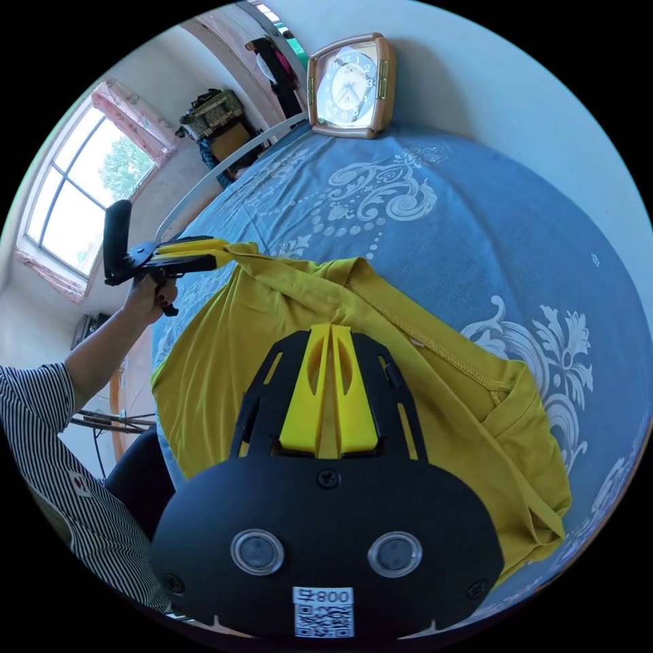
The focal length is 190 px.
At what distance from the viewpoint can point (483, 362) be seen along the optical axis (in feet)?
0.716

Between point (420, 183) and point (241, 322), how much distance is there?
1.761 ft

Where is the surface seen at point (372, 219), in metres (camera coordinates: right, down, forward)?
(0.094, -0.250, 0.373)

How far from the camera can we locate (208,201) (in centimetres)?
260.5

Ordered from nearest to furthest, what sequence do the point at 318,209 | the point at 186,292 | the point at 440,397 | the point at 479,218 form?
the point at 440,397 < the point at 479,218 < the point at 318,209 < the point at 186,292

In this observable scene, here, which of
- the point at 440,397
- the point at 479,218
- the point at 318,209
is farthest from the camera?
the point at 318,209

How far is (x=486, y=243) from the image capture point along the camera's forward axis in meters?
0.259

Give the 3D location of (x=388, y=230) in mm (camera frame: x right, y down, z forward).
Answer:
(120, -210, 348)

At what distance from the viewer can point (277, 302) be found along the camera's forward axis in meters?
0.368

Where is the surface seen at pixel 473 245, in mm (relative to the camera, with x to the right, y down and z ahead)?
(260, -159, 269)

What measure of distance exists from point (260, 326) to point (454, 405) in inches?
13.92

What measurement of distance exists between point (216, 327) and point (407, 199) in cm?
53.1

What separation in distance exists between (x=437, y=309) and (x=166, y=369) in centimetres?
67.0

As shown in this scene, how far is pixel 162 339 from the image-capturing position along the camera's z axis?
1.801ft

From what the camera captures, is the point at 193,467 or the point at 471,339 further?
the point at 193,467

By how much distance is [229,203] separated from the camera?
2.370 feet

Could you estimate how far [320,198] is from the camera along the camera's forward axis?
465 mm

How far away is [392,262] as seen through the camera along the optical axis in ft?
1.064

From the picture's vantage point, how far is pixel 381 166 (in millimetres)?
426

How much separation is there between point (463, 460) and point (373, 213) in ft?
1.589

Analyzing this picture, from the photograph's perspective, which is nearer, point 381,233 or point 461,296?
point 461,296

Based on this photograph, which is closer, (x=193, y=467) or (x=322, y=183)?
(x=193, y=467)

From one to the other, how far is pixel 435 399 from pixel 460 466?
10.3 cm
